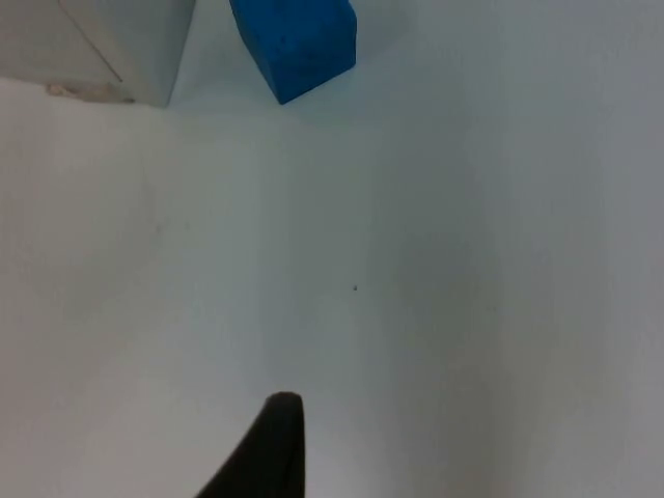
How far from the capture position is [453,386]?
1.056 ft

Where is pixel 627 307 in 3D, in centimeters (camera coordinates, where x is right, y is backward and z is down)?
(15.1, -32.6, 2.1)

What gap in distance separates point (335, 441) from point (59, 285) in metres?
0.17

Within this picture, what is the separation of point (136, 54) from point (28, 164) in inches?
3.97

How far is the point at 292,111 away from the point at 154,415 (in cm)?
18.1

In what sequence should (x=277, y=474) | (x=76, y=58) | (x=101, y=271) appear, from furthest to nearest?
1. (x=101, y=271)
2. (x=76, y=58)
3. (x=277, y=474)

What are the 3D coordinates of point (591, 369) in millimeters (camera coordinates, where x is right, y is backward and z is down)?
(131, -320, 52)

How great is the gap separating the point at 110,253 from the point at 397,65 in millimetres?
192

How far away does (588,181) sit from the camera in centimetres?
34.1

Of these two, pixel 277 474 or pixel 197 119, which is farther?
pixel 197 119

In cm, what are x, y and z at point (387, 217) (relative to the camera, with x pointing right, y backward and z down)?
(3.1, -34.2, -2.7)

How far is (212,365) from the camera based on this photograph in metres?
0.33

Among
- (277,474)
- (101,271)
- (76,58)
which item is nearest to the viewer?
(277,474)

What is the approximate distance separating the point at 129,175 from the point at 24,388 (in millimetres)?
126

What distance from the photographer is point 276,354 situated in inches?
12.99

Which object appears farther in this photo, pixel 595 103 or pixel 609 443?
pixel 595 103

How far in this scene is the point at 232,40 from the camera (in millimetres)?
370

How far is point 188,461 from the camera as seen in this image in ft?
1.05

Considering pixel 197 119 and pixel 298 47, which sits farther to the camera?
pixel 197 119

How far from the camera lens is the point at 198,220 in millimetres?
348

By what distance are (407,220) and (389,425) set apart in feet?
0.35

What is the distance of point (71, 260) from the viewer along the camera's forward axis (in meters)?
0.35

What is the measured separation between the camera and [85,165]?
0.36 meters
